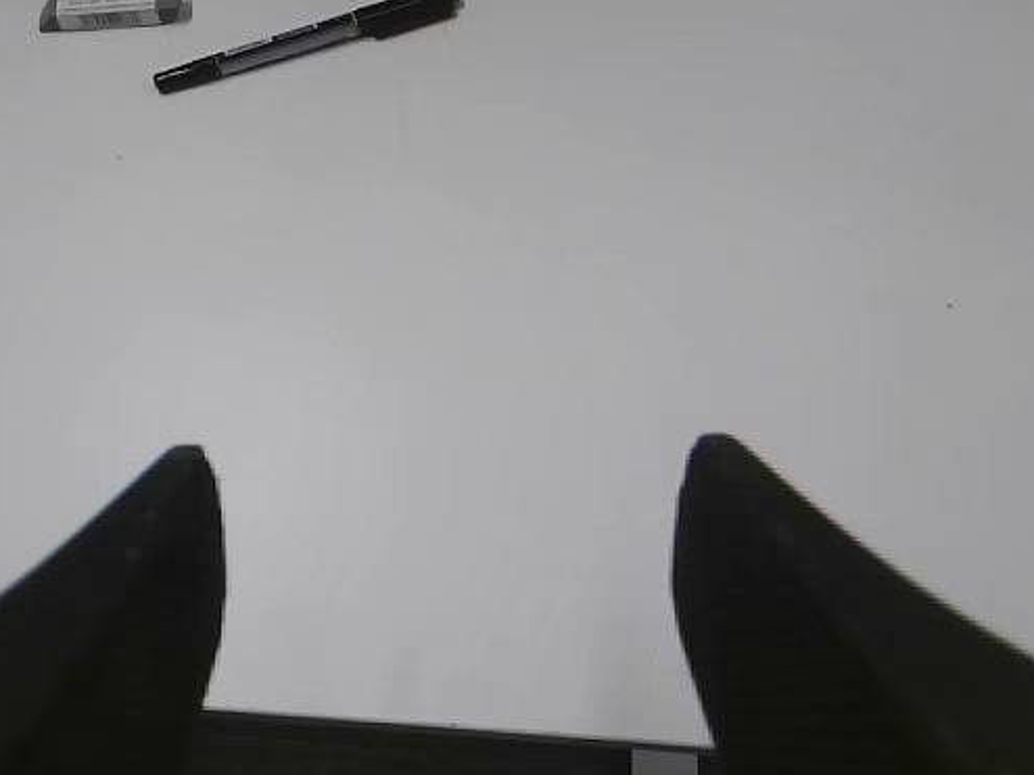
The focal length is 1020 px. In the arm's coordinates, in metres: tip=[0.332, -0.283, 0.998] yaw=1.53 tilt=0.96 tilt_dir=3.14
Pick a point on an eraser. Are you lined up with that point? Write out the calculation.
Eraser: pixel (115, 9)
Spot straight below the gripper: (481, 764)
Offset right in the picture ≈ -0.151 m
Offset up in the picture ≈ 0.305 m
Picture right, in the arm's axes = (cos(yaw), sin(yaw)) = (cos(1.53), sin(1.53)) = (0.041, 0.999)
Picture up, in the arm's axes = (-sin(yaw), cos(yaw)) = (-0.999, 0.041)
Move = offset right × picture right + offset up × picture up = -0.151 × (0.041, 0.999) + 0.305 × (-0.999, 0.041) = (-0.311, -0.138) m
Target = tip + move = (0.332, -0.283) + (-0.311, -0.138) = (0.021, -0.421) m
Length of the move = √((-0.311)² + (-0.138)²) = 0.340 m
Lined up (within 0.02 m)? 0.340 ≥ 0.02, so no
